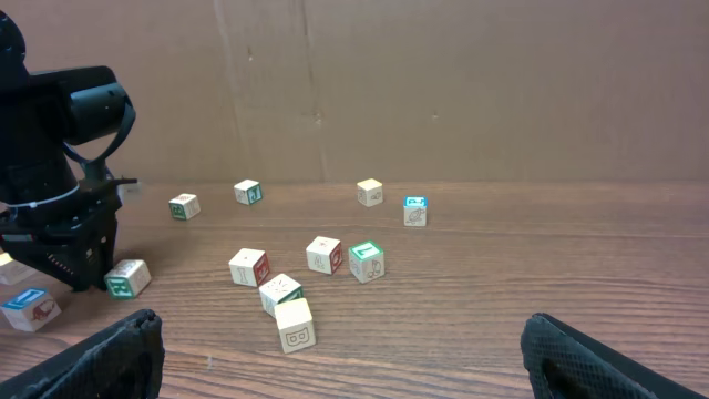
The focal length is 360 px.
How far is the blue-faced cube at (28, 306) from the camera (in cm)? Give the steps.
True size ≈ 4.0 cm
Edge pixels: (20, 294), (42, 326)
Size in pixels = √((42 - 20)² + (326 - 294)²) = 39 px
Distance from the camera = focal length · true size / size in pixels = 360 · 4.0 / 39 = 36.9 cm
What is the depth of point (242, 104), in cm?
61.6
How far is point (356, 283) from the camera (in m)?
0.392
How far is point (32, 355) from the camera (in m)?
0.334
